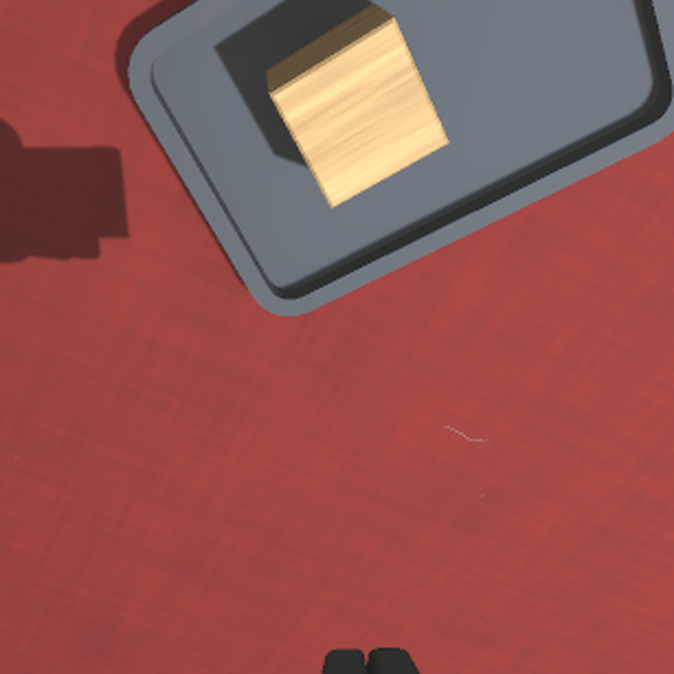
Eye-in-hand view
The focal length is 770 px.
- What's the range from the camera to the tray located at (486, 18)? A rough figure will do. Spell it out.
- Two hundred thirty-five millimetres.
- Is the block located at (356, 104) out past 80 millimetres from the camera?
- Yes.
- Is the point at (66, 47) more remote from the camera than the point at (273, 538)?
- No.
